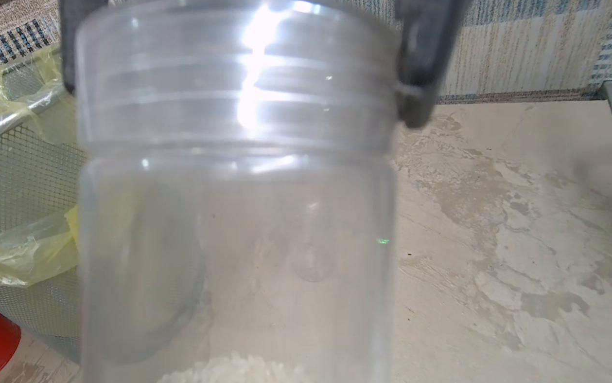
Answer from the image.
pixel (x=582, y=106) z distance from camera: 21.4 in
pixel (x=453, y=206) vs pixel (x=445, y=282) nearer: pixel (x=445, y=282)
pixel (x=524, y=153) z distance from camera: 19.6 in
pixel (x=453, y=206) → pixel (x=406, y=300) length: 5.7 in
pixel (x=19, y=212) z distance from camera: 7.8 in
extra depth of pixel (x=406, y=300) over pixel (x=535, y=365): 2.1 in
